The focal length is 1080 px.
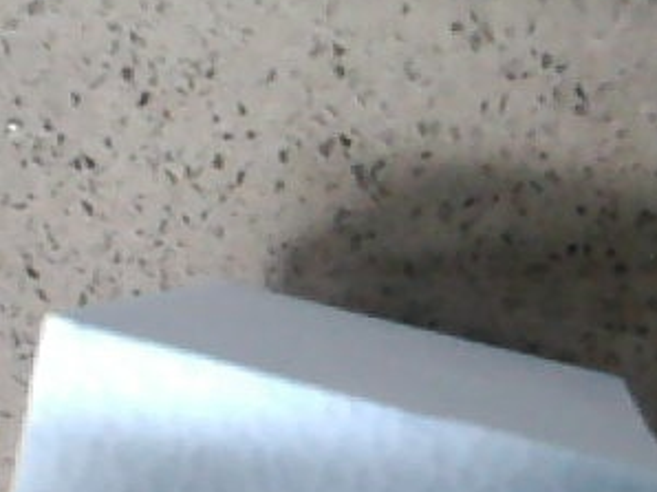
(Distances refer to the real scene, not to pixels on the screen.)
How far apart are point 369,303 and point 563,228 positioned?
32 millimetres

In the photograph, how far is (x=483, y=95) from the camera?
0.166 metres

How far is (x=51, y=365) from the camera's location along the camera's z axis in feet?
0.330

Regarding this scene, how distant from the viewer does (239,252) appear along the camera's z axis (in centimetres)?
17.6

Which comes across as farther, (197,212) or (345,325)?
(197,212)

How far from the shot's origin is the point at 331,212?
0.564 feet

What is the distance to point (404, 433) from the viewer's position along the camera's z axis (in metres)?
0.095

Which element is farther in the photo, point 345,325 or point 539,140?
point 539,140

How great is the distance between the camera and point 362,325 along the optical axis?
0.145 metres

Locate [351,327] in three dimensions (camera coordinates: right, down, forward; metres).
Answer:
(0.003, 0.011, 0.141)

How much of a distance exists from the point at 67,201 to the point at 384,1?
2.47 inches

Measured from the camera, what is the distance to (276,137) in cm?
17.5

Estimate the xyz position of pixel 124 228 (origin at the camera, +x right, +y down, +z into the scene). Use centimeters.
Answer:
(-3.4, -0.3, 18.2)

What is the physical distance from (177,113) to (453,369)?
77 mm

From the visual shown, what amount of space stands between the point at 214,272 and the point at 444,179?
0.133 feet

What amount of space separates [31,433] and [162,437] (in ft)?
0.041

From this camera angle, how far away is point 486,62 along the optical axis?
6.53 inches

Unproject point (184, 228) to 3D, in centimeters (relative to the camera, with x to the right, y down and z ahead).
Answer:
(-2.4, -0.3, 17.9)

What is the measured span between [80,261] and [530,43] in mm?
82

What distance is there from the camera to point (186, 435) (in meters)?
0.099
